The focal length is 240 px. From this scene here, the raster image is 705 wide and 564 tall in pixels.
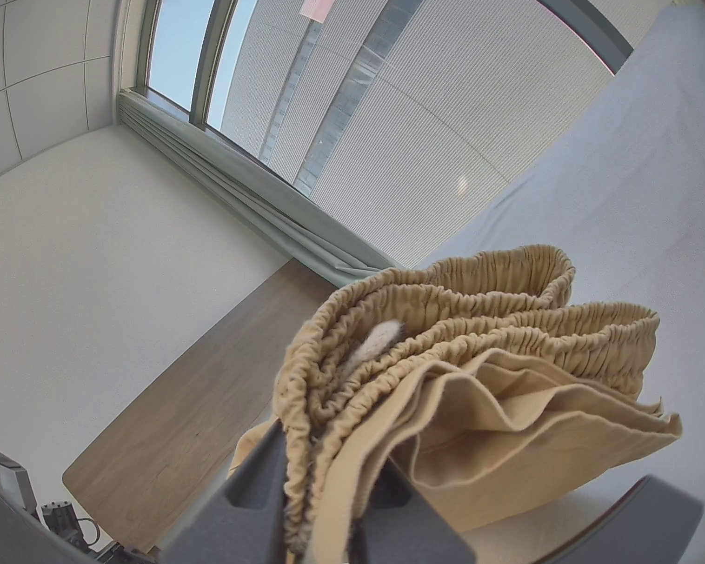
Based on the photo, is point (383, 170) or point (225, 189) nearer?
point (383, 170)

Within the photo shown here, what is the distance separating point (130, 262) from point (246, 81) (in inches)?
43.60

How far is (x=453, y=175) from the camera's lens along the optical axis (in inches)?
35.67

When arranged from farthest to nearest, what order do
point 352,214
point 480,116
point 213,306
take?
point 352,214
point 213,306
point 480,116

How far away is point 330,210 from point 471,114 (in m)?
0.75

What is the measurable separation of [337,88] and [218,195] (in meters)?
0.83

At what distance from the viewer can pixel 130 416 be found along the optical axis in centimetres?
54.3

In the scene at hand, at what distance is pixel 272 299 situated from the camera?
1.09 meters

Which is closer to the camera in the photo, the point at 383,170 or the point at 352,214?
the point at 383,170

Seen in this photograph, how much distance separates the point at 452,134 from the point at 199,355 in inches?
51.22

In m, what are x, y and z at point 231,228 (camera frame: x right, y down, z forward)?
(-0.667, -0.308, 1.221)

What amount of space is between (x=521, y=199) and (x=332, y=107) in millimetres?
838

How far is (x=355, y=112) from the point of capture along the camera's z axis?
914 millimetres

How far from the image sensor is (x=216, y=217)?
1207 mm

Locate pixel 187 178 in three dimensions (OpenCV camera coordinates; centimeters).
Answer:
(-102.7, -68.1, 124.8)

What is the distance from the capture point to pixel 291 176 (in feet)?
3.83

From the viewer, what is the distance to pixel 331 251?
3.775ft

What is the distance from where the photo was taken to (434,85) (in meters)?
0.75

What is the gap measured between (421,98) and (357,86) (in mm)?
268

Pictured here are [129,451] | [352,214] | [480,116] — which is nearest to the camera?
[129,451]

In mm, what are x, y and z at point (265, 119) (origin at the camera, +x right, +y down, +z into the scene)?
(-422, -850, 1056)

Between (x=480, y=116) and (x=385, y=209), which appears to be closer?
(x=480, y=116)

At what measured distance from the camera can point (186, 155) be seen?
1125mm
